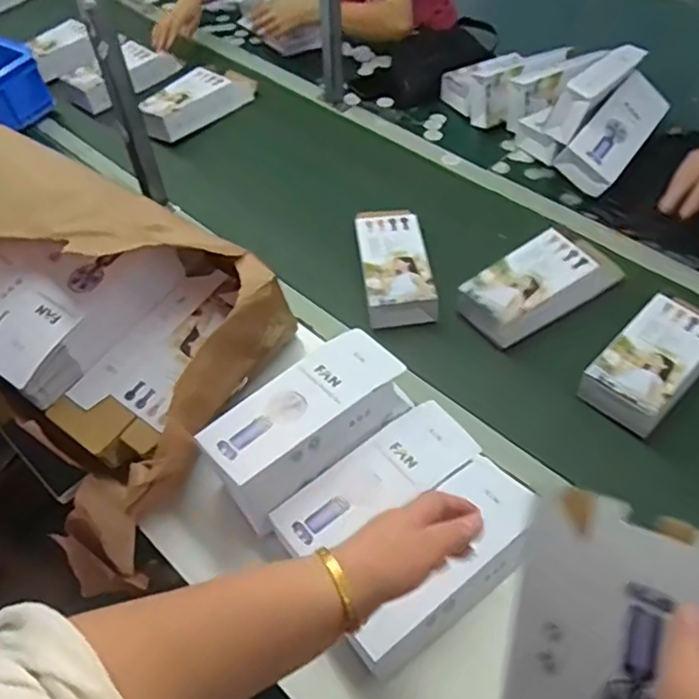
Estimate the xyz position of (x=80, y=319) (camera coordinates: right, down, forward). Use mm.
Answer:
(-316, -35, 732)

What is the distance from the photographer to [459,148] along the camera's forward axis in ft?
3.733

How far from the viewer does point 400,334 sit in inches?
36.03

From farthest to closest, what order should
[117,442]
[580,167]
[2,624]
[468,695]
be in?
[580,167] → [117,442] → [468,695] → [2,624]

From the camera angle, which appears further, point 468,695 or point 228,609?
point 468,695

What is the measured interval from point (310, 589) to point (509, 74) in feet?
3.213

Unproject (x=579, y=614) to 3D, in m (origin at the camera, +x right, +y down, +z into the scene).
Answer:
(0.168, 0.194, 0.455)

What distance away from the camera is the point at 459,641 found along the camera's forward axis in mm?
651

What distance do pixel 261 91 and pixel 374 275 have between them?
56.7 cm

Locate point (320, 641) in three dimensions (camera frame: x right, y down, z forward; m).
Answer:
(-0.020, 0.198, 0.422)

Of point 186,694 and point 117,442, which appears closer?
point 186,694

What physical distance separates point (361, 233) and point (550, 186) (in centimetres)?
35.2

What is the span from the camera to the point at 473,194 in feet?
3.494

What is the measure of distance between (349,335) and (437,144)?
531 mm

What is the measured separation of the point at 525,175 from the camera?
1.069 meters

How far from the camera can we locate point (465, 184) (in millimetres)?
1078

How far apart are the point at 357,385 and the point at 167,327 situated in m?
0.268

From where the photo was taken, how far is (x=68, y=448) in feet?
2.383

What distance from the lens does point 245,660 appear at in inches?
16.02

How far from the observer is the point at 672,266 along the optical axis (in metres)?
0.922

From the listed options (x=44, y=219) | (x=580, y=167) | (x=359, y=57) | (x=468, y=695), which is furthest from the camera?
(x=359, y=57)

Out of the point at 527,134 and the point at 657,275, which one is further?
the point at 527,134

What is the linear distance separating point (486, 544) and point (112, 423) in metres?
0.454
